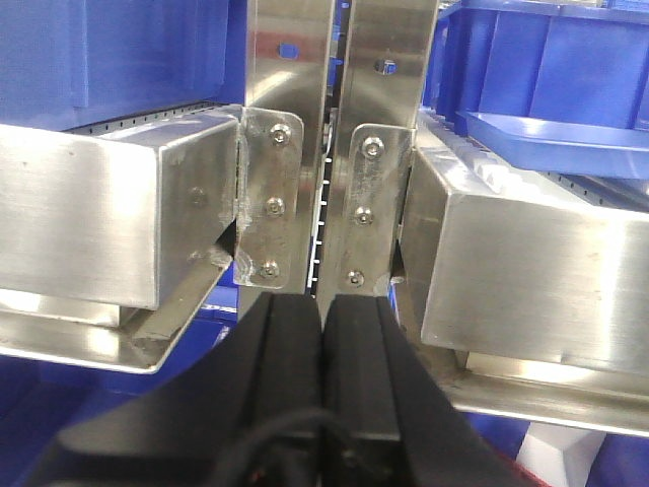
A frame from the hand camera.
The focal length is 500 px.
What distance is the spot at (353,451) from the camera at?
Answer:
66 mm
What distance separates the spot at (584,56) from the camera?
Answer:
607 mm
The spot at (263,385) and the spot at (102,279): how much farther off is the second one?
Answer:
117 mm
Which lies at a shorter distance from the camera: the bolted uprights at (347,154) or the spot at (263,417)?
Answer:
The spot at (263,417)
